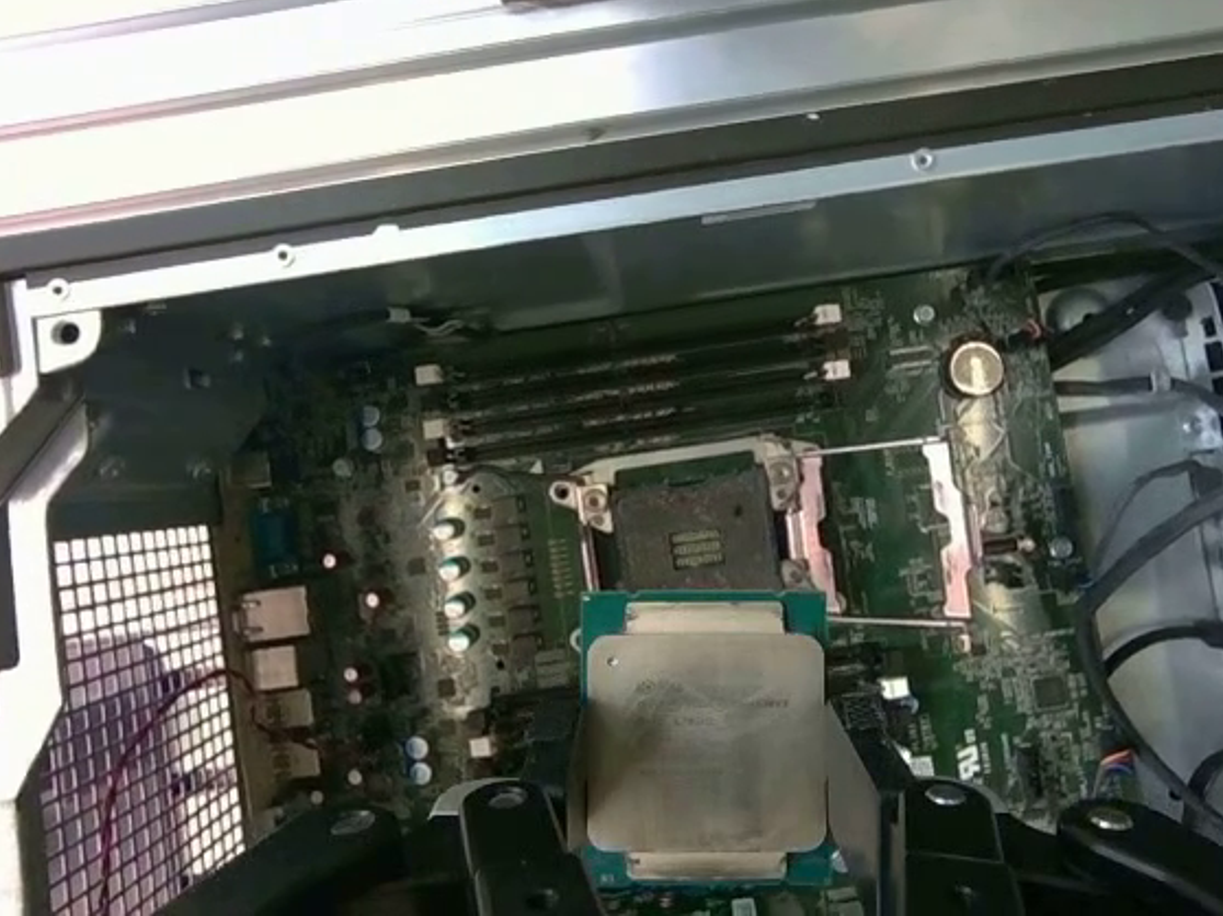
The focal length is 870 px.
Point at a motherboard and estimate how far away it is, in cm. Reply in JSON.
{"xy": [849, 443], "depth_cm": 32.8}
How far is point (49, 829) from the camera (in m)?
0.201
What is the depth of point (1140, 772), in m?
0.325
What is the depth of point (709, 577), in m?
0.322
